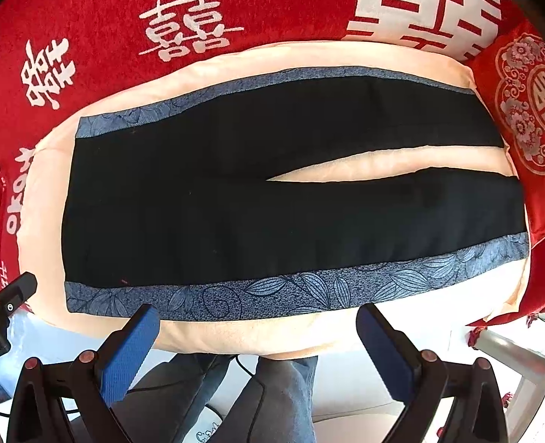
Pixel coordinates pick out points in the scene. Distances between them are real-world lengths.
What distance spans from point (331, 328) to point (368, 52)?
46.8 centimetres

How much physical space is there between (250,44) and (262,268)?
1.277ft

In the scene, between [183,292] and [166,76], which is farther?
[166,76]

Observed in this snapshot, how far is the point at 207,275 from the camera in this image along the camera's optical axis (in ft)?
0.893

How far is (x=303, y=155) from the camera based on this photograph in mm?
289

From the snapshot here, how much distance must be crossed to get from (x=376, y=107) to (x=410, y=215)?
167 mm

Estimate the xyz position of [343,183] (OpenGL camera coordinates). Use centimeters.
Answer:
(8.2, 4.5, -26.1)

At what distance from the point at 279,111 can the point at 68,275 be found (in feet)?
1.399

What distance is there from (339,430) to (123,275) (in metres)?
0.827

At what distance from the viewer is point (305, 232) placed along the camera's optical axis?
9.82 inches

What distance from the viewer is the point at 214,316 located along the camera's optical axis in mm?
274

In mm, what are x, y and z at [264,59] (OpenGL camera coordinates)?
(-9, 293, -347)

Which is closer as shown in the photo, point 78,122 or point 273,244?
point 273,244

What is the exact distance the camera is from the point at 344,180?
285 millimetres

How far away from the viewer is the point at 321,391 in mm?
693

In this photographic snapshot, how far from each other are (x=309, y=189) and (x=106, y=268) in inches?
12.43

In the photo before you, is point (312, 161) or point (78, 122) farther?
point (78, 122)

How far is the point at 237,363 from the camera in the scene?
726 mm

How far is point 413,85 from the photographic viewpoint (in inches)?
11.79

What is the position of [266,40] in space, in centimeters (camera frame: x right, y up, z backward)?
(-0.5, 33.1, -33.1)

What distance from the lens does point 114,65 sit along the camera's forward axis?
30.6 cm
